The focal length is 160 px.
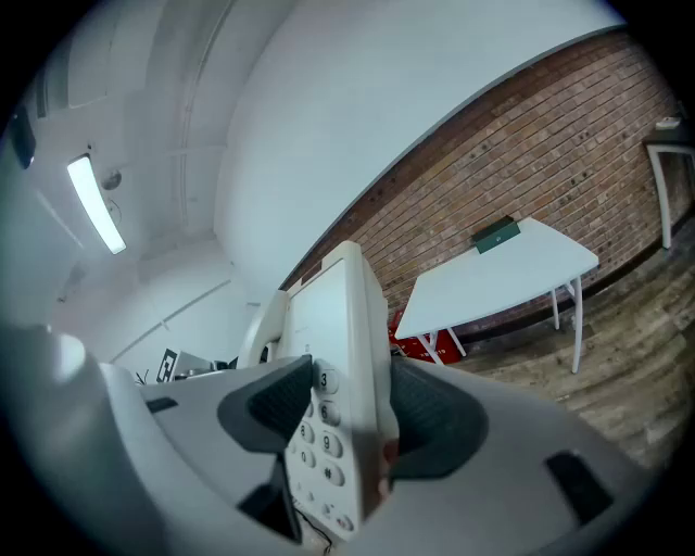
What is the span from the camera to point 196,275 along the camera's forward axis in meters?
2.065

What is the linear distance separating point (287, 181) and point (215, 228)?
2199 mm

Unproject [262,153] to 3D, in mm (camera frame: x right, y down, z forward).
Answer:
(-776, -1106, 1153)

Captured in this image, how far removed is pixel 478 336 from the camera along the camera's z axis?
108.7 centimetres

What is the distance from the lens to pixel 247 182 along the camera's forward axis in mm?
1420

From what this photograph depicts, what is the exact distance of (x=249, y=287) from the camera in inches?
100.68

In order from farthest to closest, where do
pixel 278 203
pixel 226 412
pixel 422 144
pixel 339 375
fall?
pixel 278 203
pixel 422 144
pixel 339 375
pixel 226 412

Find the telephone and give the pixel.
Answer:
(337, 316)

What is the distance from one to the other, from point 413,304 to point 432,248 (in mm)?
426

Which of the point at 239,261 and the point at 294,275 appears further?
the point at 239,261

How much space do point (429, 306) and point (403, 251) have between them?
514 millimetres

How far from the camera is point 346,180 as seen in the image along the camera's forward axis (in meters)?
0.948

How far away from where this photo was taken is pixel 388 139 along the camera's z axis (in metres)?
0.716

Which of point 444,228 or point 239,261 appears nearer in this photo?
point 444,228

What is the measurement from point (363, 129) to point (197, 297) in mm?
2931

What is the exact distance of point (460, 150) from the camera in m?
0.662

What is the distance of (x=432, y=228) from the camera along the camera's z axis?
37.64 inches

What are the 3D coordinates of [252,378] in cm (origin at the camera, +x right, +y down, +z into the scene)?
(-4.9, 5.1, 6.8)
